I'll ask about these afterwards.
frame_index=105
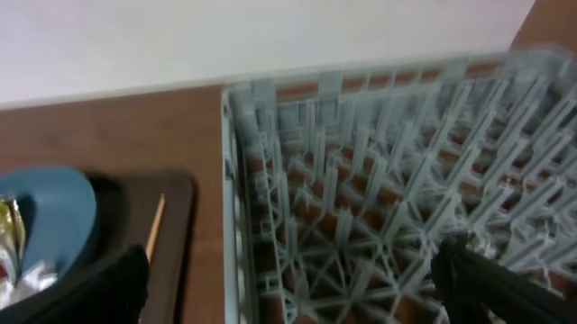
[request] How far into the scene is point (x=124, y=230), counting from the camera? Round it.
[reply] 14 inches.
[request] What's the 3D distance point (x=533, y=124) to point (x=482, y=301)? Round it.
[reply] 19 inches.
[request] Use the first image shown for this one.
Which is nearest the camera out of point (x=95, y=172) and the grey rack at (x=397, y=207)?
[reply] The grey rack at (x=397, y=207).
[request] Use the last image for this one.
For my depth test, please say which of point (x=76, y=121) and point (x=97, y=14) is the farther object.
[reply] Point (x=76, y=121).
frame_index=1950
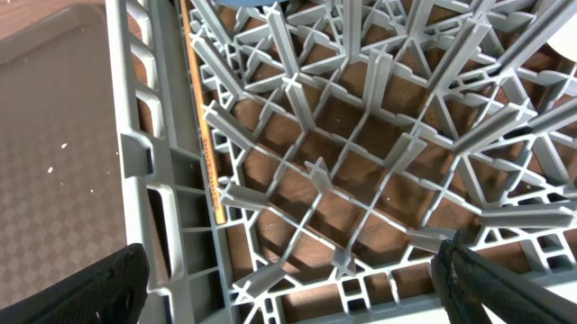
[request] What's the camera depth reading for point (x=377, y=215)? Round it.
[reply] 9 inches.
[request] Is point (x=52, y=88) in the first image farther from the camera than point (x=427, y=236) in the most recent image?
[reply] Yep.
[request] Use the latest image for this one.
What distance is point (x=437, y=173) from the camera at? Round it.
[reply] 9 inches.
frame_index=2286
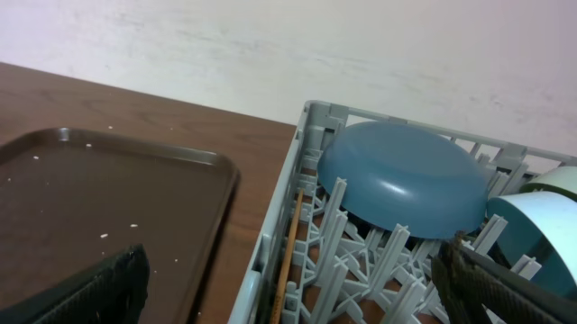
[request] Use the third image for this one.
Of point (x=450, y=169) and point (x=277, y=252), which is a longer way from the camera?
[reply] Point (x=450, y=169).
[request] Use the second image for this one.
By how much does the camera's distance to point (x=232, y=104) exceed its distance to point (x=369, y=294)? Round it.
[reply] 2 inches.
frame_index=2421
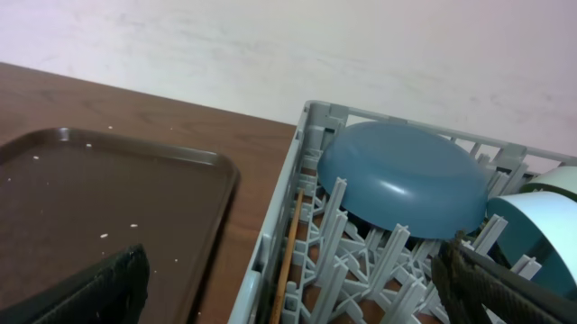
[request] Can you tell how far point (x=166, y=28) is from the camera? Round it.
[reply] 22 inches.
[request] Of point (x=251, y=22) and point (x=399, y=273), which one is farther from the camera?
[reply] Point (x=251, y=22).
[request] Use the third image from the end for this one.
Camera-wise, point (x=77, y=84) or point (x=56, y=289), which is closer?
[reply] Point (x=56, y=289).
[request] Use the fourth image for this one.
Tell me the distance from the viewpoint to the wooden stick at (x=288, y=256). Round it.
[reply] 11 inches.
